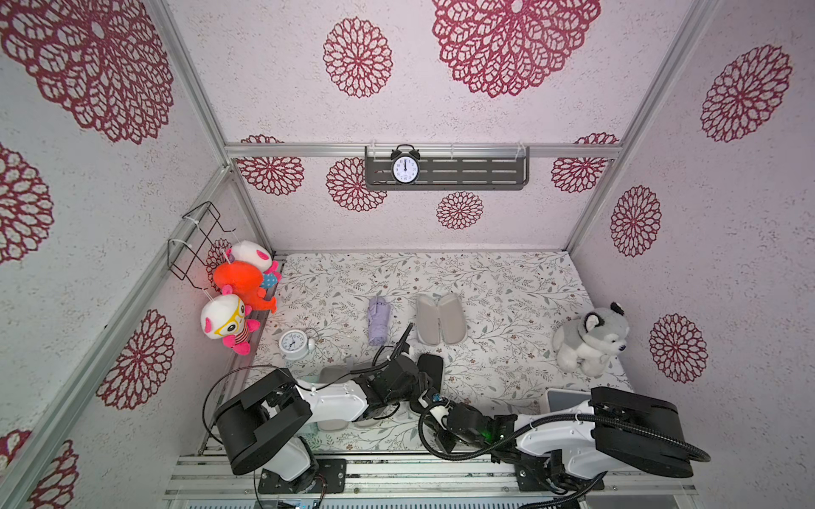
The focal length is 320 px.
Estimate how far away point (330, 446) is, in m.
0.803
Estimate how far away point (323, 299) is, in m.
1.097
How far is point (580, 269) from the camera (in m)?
1.224
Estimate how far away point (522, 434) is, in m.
0.589
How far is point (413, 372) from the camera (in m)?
0.692
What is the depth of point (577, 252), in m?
1.249
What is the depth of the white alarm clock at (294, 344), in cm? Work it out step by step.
Real span ~ 10.1 cm
Opposite edges: (283, 332), (305, 355)
Apparent span = sqrt((305 - 283)**2 + (355 - 332)**2) = 32 px
Depth = focal length * real span / apparent span = 320 * 10.1 / 32 = 101.0 cm
